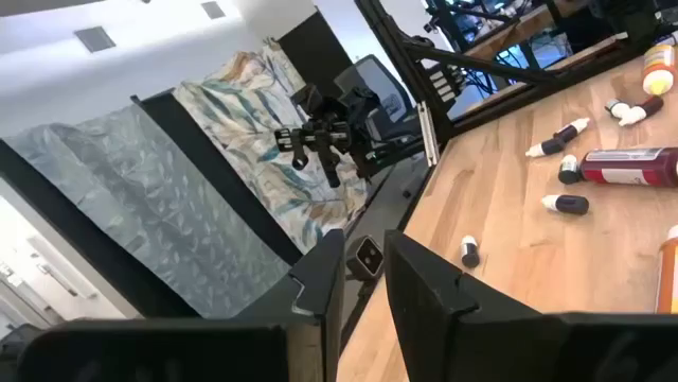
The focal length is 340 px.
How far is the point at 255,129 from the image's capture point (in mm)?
1989

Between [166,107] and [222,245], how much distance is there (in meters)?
0.775

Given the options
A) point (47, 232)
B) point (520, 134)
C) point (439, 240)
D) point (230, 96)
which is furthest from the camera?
point (230, 96)

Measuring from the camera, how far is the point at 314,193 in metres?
2.071

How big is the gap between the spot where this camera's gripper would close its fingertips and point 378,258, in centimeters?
39.6

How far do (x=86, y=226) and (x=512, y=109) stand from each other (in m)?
1.653

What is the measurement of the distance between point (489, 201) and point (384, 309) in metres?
0.209

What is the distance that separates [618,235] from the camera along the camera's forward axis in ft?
0.989

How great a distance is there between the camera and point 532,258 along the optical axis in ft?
1.122

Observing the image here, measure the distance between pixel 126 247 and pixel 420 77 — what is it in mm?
1439

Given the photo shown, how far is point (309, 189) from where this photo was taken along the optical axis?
206.3cm

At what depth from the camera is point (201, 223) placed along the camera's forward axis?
1731 millimetres

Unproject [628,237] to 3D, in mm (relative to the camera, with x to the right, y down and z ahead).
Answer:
(251, 40, 294)

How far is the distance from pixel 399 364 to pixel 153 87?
2.706 m

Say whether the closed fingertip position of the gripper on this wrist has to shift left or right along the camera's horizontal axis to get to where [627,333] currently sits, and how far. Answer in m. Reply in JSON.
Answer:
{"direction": "right", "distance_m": 0.019}

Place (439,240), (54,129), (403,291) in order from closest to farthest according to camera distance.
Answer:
(403,291)
(439,240)
(54,129)

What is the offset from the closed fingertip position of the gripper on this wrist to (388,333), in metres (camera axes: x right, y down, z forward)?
(0.045, 0.140, 0.272)

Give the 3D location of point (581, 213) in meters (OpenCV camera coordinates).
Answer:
(0.247, 0.024, 0.347)

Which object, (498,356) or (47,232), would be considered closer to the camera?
(498,356)

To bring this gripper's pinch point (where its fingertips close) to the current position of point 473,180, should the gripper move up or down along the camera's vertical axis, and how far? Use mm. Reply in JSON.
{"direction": "up", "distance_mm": 34}

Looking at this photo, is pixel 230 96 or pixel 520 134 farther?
pixel 230 96

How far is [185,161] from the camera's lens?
5.838 ft

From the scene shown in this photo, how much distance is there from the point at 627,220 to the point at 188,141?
1852mm

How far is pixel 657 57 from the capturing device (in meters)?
0.457

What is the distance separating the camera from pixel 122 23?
96.83 inches

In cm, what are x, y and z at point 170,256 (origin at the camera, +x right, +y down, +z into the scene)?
(-79.2, 30.9, 161.1)

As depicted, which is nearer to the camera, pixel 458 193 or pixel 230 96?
pixel 458 193
